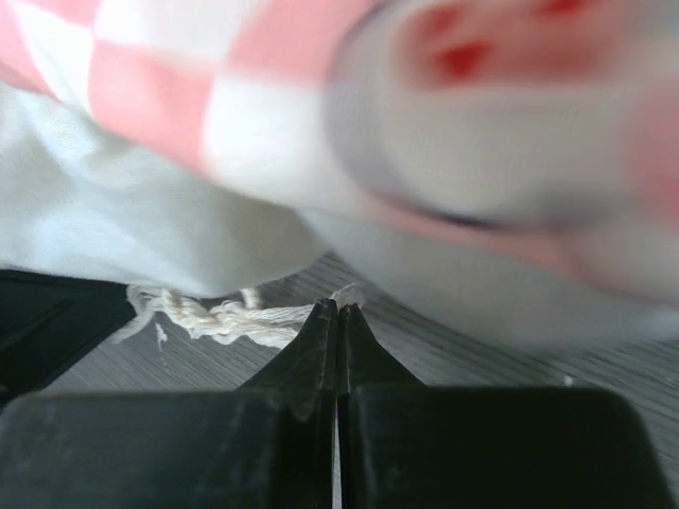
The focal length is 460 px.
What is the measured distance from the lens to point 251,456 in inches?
1.30

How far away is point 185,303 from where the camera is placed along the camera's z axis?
0.217 metres

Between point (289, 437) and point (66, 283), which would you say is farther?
point (66, 283)

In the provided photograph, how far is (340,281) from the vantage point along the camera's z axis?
180mm

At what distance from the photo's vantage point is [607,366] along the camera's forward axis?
12.8 centimetres

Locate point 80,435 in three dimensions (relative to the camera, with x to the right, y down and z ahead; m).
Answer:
(-0.019, 0.013, 0.033)

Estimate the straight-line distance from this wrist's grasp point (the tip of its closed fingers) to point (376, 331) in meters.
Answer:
0.028

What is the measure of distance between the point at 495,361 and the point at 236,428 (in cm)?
12.9

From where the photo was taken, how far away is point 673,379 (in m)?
0.119

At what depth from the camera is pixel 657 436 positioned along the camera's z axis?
121 millimetres

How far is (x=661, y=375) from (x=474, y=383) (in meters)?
0.052

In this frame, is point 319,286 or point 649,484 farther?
point 319,286

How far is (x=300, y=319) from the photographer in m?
0.190

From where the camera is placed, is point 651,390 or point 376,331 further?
point 376,331

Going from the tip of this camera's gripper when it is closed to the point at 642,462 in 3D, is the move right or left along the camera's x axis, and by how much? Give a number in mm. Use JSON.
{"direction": "right", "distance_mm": 21}

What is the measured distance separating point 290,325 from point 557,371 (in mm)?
103

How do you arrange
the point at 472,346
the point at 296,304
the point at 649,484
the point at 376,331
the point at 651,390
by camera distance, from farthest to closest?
the point at 296,304
the point at 376,331
the point at 472,346
the point at 651,390
the point at 649,484

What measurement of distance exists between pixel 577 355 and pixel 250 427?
0.127 m

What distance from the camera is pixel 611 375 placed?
128mm

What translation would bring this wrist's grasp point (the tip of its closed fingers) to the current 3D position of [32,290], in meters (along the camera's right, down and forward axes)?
(-0.135, -0.004, 0.054)

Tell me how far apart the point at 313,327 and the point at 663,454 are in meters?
0.101

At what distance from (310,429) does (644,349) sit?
117mm

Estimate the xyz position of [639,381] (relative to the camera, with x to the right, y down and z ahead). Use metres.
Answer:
(0.083, 0.035, 0.124)

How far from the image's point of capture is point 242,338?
8.28 inches

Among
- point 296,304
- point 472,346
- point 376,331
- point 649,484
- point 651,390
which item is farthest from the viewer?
point 296,304

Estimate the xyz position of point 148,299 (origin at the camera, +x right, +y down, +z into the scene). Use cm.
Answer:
(-9.8, 2.3, 23.5)

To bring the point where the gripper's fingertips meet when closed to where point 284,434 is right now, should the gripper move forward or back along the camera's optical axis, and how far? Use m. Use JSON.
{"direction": "back", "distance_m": 0.111}
